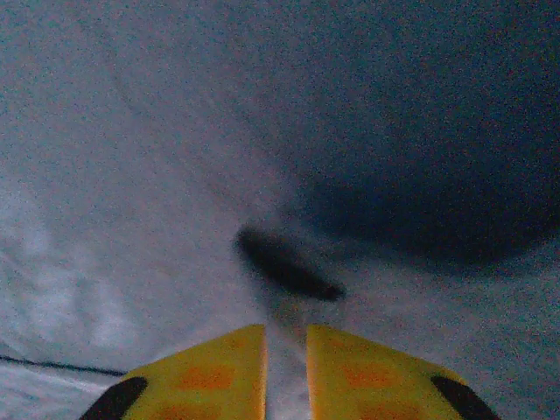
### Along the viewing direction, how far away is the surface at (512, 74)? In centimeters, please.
Approx. 7.2 centimeters.

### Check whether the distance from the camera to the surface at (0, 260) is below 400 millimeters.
Yep.

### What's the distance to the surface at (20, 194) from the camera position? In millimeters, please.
Approx. 165 millimeters.

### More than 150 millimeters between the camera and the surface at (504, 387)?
Nope.

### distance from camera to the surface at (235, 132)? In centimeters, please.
Approx. 10.4 centimeters.

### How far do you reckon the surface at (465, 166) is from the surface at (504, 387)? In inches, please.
Approx. 3.2 inches.

